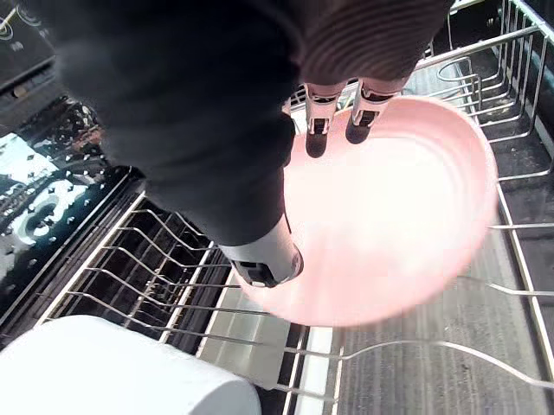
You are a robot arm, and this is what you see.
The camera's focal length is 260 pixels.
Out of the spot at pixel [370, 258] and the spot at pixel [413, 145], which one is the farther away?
spot at pixel [413, 145]

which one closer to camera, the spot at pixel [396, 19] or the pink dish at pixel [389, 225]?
spot at pixel [396, 19]

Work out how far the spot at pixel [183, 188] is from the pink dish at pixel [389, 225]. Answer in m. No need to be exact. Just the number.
0.14

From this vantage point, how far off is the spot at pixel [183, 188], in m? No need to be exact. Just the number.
0.07

